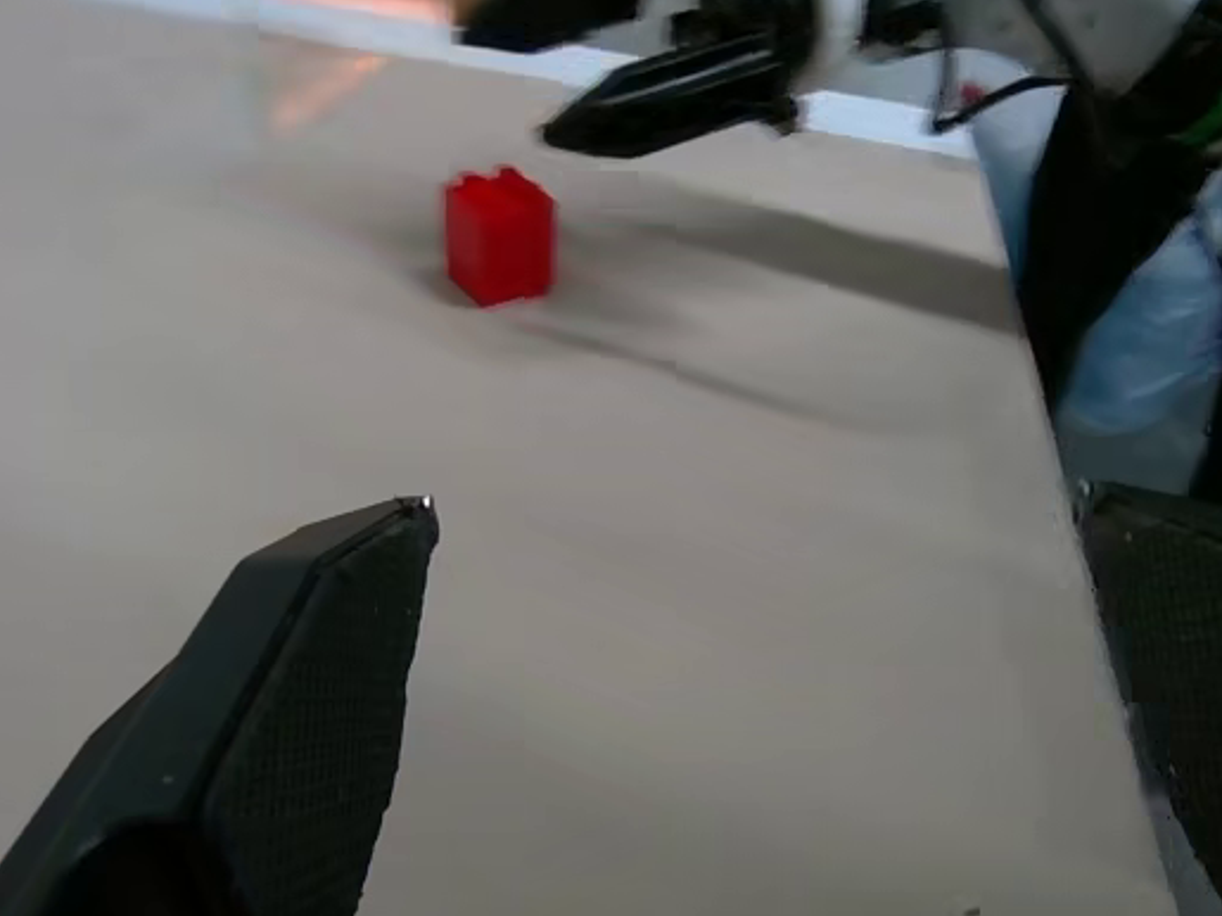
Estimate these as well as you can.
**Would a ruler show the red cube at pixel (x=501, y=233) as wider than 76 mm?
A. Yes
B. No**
B.

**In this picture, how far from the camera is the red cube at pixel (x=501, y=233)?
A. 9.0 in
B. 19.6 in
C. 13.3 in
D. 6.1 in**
C.

